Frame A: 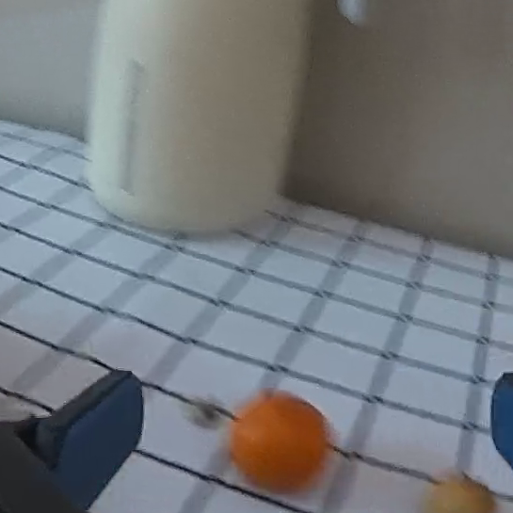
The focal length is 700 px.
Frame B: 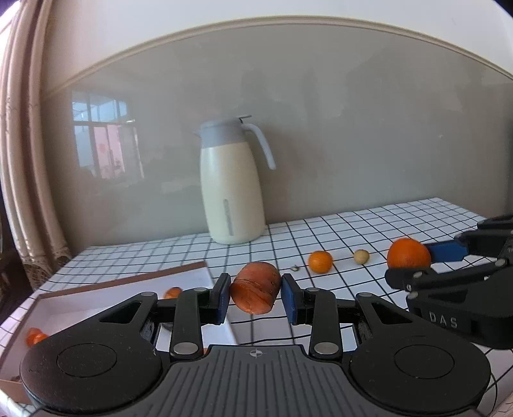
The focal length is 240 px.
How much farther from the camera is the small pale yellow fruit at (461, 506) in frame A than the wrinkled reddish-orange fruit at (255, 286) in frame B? 103 millimeters.
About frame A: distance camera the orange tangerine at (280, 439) 247 millimeters.
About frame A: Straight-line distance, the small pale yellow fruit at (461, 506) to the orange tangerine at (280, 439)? 72 millimeters.
